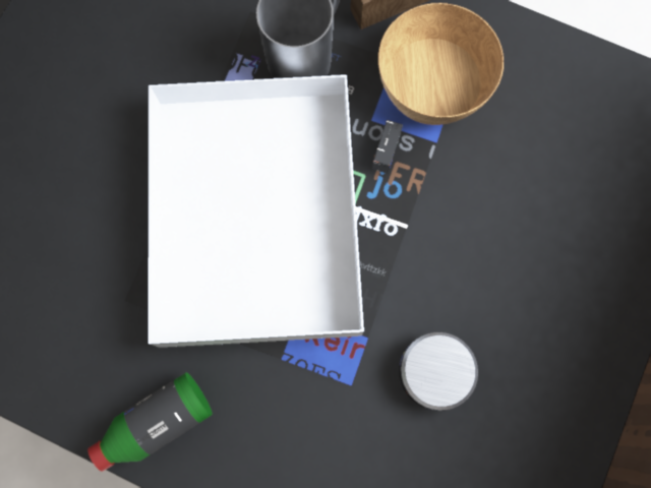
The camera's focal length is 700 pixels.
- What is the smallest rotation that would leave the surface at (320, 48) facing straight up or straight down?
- 89°.
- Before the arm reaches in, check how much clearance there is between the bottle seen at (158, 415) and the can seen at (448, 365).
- 8.4 in.
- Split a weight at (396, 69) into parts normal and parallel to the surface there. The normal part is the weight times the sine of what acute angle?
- 89°.
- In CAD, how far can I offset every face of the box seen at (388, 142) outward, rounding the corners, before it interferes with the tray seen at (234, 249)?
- 1.0 in.
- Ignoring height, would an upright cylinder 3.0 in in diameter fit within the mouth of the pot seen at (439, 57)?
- Yes.
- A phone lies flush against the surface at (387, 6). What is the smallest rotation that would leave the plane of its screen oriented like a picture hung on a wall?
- 0°.
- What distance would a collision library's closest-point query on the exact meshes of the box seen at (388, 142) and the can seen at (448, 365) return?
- 8.0 in.
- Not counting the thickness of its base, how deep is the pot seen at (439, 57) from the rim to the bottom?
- 2.2 in.
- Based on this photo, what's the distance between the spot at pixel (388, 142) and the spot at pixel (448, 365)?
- 10.6 in.
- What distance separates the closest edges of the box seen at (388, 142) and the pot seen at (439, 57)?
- 0.5 in.
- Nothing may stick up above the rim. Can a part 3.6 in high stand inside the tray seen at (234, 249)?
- No.
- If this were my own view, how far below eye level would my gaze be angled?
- 77°.
